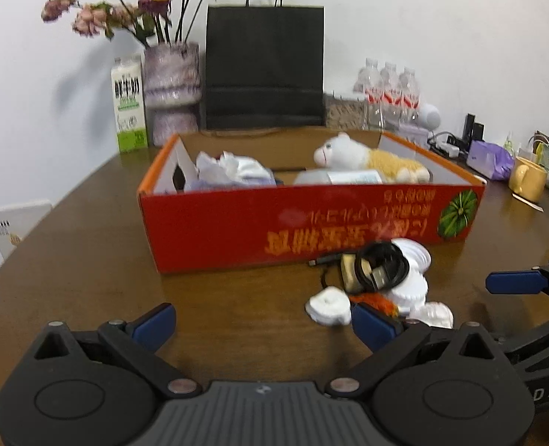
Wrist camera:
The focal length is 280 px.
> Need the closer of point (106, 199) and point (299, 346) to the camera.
Point (299, 346)
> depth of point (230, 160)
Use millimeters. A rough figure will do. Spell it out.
Two hundred fifty-eight millimetres
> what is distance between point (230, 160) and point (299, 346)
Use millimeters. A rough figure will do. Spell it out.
One hundred seventy-seven millimetres
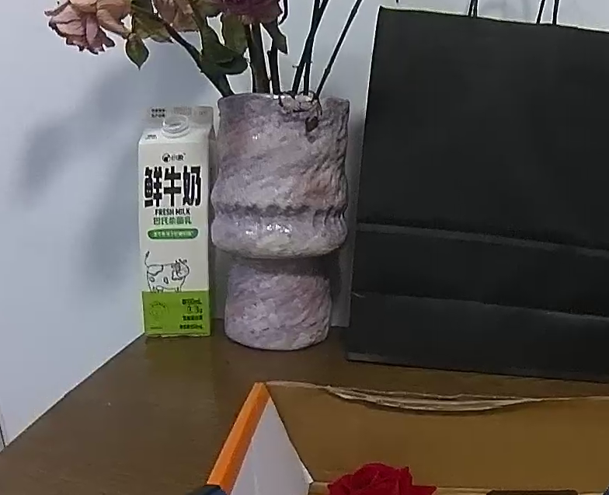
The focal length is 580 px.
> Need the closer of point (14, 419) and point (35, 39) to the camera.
Point (35, 39)
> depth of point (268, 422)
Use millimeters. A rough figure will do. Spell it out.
Two hundred ninety-five millimetres
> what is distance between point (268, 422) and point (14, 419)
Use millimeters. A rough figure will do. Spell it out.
Seven hundred three millimetres
